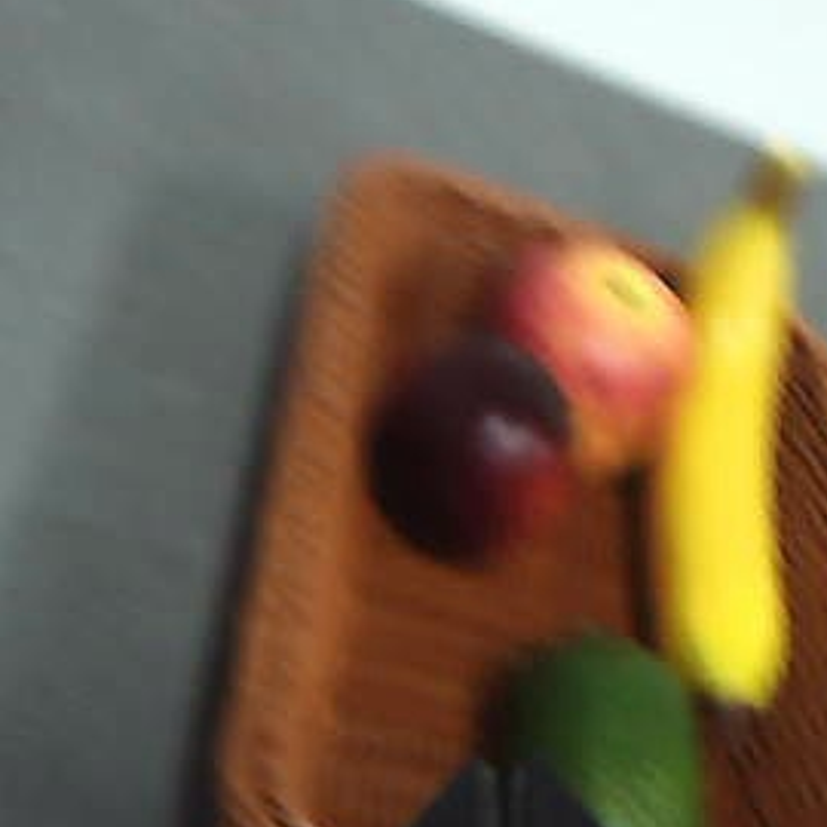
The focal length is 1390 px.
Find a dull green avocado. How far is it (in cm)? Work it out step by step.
Location: (611, 748)
Endpoints: (525, 665), (704, 808)
Span in pixels = √((704 - 525)² + (808 - 665)²) = 229 px
Physical span ≈ 5.8 cm
Distance = focal length · physical span / span in pixels = 1390 · 5.8 / 229 = 35.2 cm
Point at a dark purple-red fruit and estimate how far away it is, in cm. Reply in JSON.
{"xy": [470, 445], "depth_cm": 39.5}
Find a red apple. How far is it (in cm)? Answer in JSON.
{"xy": [592, 338], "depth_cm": 43.5}
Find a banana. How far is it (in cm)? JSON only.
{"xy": [721, 467], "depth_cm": 45.4}
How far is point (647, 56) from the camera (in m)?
0.762
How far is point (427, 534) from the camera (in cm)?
41.5
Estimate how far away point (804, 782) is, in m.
0.400
